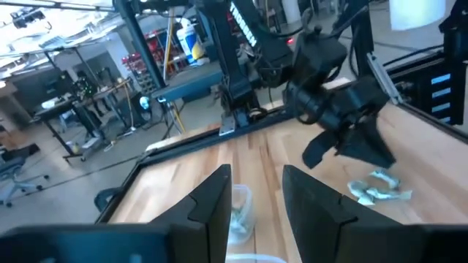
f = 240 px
How far forward is the small bin near <243, 215>, measured from the fingertips along where the gripper points?
(A) 87.1 centimetres
(B) 18.8 centimetres
(C) 8.7 centimetres
(D) 40.5 centimetres
(B)
Along the gripper frame's vertical axis, how far is the small bin near <243, 215> from where the gripper points?
(A) 17.6 centimetres up
(B) 17.6 centimetres down
(B)
